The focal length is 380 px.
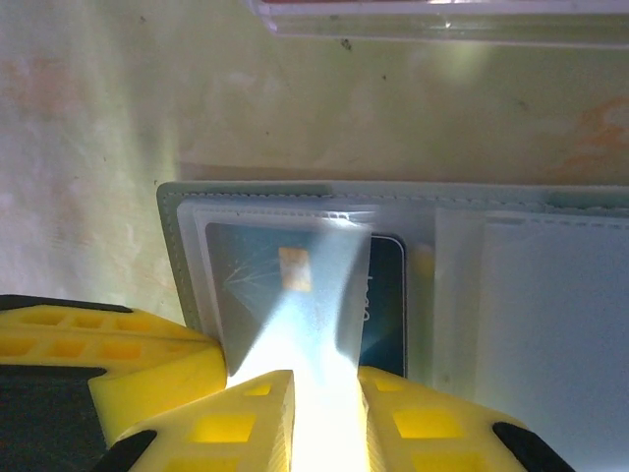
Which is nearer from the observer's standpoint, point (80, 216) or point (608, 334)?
point (608, 334)

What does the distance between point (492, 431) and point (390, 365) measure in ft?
0.097

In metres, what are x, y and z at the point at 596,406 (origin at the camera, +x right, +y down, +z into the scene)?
(0.052, 0.032, 0.071)

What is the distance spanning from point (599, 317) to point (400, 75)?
5.7 cm

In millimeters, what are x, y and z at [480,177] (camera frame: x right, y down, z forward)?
(31, -11, 73)

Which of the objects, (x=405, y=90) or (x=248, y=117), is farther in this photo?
(x=248, y=117)

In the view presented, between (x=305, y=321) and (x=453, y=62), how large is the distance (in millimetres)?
66

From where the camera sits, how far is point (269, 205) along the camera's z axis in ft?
0.313

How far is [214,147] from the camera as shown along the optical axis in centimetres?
10.8

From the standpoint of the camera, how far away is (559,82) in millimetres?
62

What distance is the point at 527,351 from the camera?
2.93 inches

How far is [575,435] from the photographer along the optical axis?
2.92 inches

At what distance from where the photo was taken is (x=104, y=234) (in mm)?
154

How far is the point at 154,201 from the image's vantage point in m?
0.129

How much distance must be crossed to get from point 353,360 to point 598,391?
0.161 feet

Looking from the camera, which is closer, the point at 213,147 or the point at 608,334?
the point at 608,334

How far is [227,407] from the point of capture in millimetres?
72
